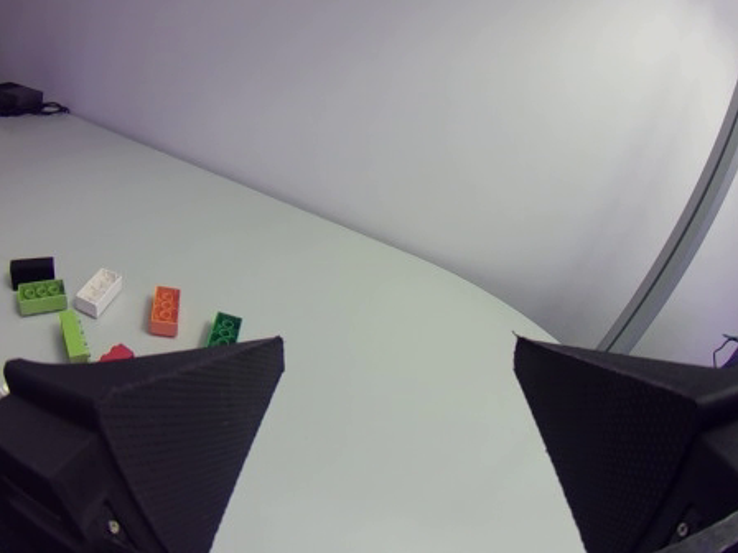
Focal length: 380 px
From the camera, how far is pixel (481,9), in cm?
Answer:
About 59.1 cm.
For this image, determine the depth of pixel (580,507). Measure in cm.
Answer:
About 6.5 cm.
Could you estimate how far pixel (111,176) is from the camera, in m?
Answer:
About 0.595 m.
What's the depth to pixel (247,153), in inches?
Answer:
About 31.1 in.
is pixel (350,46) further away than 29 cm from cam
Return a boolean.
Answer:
True
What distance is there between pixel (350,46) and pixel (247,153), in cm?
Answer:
About 32.7 cm.
